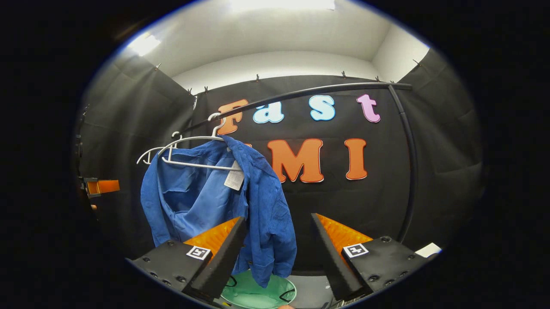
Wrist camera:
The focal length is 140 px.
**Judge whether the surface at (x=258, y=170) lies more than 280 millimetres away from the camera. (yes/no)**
yes

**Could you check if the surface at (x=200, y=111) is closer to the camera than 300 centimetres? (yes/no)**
yes

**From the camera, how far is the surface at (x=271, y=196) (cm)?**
Around 42.9 centimetres.

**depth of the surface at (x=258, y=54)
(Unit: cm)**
That's 148.6 centimetres.

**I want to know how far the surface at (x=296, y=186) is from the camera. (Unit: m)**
Estimated at 0.899 metres.

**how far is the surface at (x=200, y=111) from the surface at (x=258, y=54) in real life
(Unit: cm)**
Best guess: 138.7 centimetres.

